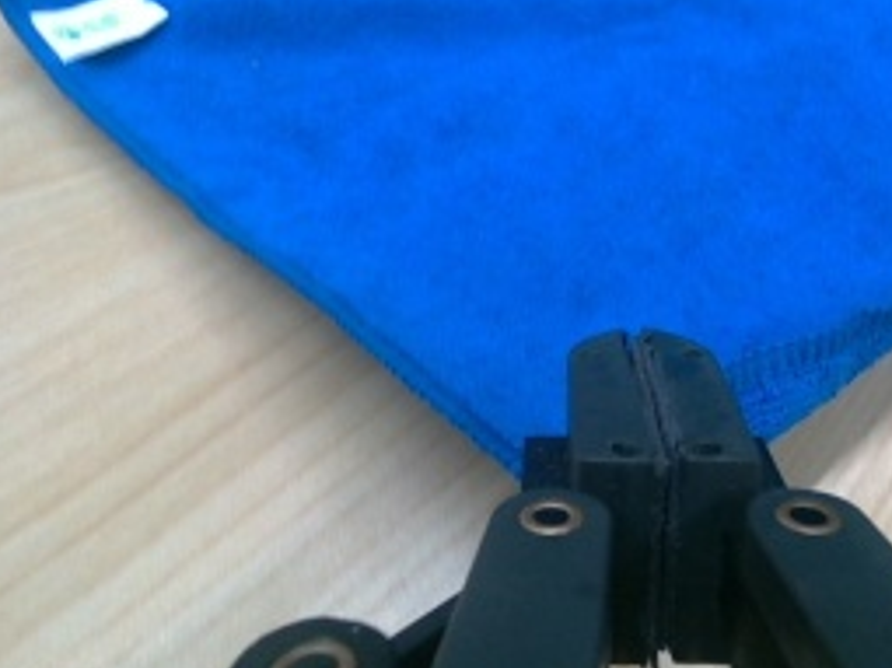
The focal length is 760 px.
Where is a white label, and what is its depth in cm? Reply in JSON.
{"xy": [85, 29], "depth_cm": 23.0}
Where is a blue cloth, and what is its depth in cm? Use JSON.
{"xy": [547, 138], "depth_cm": 20.6}
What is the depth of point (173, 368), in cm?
17.2
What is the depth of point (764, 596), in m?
0.068
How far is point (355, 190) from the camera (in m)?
0.197
